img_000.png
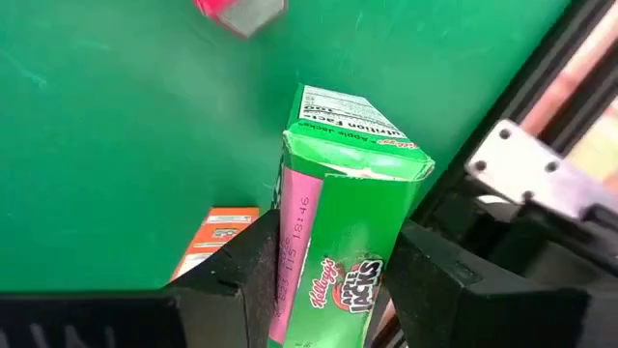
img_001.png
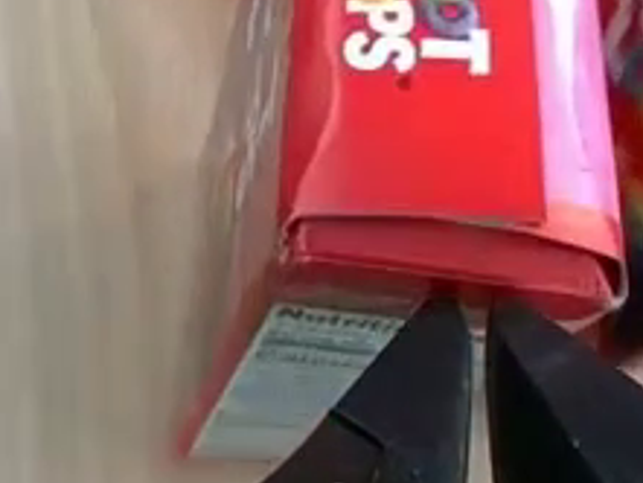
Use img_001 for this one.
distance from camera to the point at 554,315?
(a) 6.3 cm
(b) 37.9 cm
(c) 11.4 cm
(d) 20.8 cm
c
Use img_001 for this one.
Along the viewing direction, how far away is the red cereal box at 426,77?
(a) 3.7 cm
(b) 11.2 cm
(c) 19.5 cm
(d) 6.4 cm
b
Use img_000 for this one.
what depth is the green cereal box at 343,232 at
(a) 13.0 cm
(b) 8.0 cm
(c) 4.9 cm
b
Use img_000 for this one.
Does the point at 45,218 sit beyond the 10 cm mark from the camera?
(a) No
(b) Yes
b
